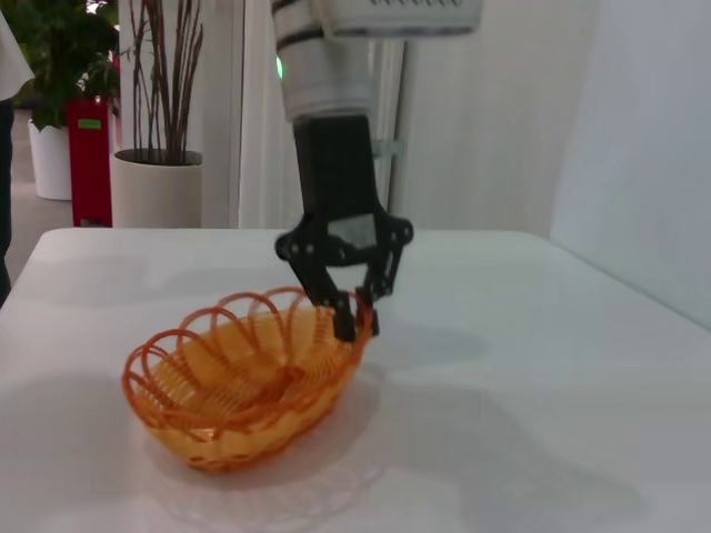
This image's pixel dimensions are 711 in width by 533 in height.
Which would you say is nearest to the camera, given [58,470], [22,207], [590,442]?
[58,470]

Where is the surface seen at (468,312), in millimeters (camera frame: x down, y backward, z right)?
(40, -598, 94)

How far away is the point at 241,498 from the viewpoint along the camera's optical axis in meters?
0.337

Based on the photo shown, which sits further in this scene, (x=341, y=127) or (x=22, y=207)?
(x=22, y=207)

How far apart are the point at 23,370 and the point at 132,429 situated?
0.107 m

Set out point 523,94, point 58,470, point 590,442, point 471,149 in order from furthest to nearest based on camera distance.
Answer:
point 471,149
point 523,94
point 590,442
point 58,470

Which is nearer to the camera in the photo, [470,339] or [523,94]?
[470,339]

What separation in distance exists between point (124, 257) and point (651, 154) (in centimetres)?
53.8

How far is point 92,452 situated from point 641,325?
462 mm

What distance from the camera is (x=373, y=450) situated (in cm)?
38.4

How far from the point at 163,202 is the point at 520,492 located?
1946mm

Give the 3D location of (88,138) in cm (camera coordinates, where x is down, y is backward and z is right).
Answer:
(-53.6, -280.6, -113.4)

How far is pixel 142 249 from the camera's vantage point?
697mm

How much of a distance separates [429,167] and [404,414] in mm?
1137

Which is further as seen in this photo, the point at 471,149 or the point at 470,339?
the point at 471,149

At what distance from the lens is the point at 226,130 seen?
6.039 ft

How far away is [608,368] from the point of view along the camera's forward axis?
515 mm

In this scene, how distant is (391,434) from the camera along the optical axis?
0.400m

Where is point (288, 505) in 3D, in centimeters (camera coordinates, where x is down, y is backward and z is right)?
(11.7, -33.4, -3.7)

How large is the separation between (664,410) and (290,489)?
26.6 centimetres

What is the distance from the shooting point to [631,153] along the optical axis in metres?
0.716

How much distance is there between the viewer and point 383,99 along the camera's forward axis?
1.649 metres

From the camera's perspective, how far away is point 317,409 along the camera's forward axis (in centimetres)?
37.0
